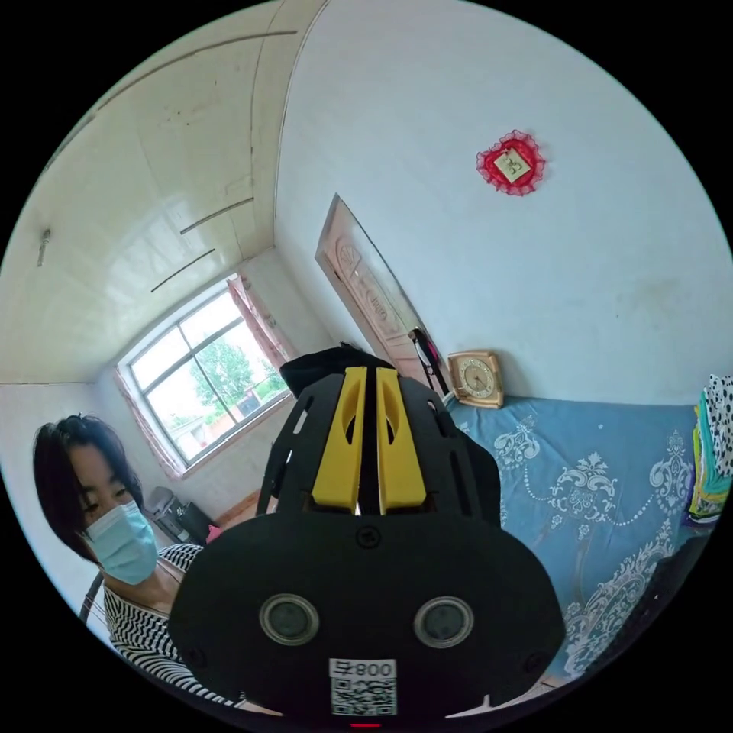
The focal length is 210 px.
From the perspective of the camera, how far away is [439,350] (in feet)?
5.936

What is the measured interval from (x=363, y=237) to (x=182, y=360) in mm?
4090

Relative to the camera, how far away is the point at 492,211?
0.779 metres

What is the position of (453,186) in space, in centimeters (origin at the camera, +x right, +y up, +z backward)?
(45.6, 99.4, -84.0)

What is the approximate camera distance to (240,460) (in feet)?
11.419

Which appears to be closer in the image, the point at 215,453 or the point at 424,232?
the point at 424,232

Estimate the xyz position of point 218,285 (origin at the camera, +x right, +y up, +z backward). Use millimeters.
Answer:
(-2996, 1729, -3473)

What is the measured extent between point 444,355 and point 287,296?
331.2 cm

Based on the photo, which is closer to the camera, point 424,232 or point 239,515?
point 424,232

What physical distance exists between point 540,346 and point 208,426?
16.186ft

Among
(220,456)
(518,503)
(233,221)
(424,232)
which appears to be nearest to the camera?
(518,503)

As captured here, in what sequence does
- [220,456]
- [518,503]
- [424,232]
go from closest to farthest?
[518,503], [424,232], [220,456]

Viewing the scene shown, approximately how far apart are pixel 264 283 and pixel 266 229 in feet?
3.474

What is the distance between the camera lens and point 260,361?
12.610 ft

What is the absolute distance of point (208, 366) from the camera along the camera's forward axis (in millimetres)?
3505

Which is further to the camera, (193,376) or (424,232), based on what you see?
(193,376)

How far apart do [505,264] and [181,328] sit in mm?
5102

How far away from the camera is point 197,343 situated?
134.94 inches

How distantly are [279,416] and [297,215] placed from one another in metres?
3.411

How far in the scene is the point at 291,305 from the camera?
152.08 inches

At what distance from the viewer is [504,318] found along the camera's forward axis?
1.107m

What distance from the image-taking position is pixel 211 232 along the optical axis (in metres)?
2.338

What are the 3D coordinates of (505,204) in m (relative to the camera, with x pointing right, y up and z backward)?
(0.645, 0.790, -0.699)
